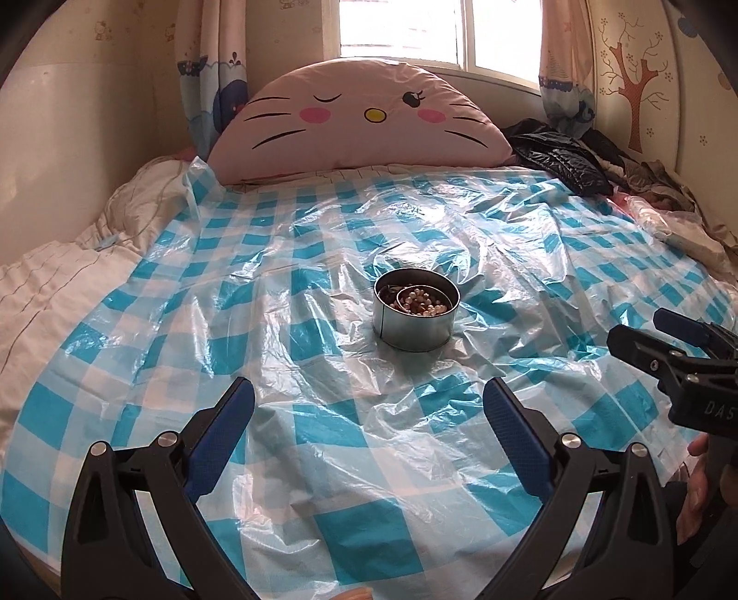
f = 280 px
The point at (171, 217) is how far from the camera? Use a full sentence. The point at (171, 217) is at a depth of 53.6cm.
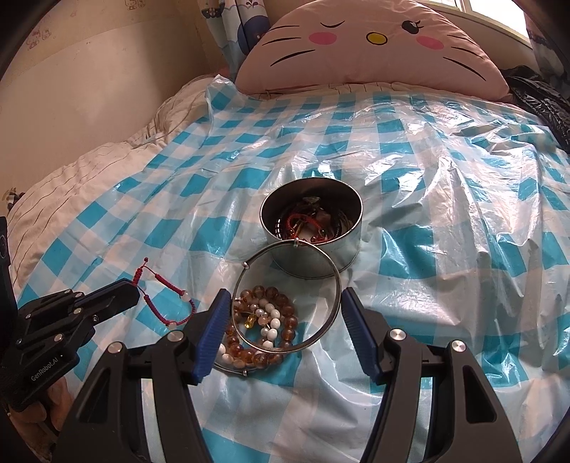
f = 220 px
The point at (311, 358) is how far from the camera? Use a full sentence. The point at (311, 358) is at a depth of 14.2cm.
